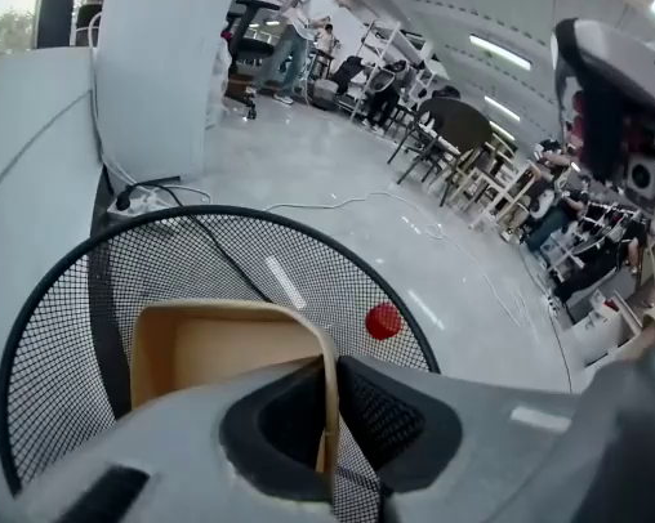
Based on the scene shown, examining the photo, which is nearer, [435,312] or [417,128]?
[435,312]

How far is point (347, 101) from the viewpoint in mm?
2973

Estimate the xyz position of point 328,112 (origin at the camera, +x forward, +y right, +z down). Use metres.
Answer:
(2.464, -0.001, -2.221)

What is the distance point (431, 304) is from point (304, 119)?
192.1 cm

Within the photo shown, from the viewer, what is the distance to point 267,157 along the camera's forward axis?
2.598 ft

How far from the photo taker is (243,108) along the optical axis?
1.11 metres

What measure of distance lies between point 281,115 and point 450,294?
1835 mm

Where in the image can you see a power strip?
(142, 200)

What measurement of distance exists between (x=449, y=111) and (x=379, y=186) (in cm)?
67.7

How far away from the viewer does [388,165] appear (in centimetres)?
149.3

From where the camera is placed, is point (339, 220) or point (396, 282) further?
point (339, 220)

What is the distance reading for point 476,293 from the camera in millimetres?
714

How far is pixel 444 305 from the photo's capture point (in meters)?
0.58

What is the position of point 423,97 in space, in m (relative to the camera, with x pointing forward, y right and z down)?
(3.378, 2.201, -3.820)

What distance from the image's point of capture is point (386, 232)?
0.73m

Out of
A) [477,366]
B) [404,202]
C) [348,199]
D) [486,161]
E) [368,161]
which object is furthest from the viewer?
[486,161]

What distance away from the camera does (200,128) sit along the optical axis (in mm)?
429

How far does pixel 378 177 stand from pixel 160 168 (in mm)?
1122
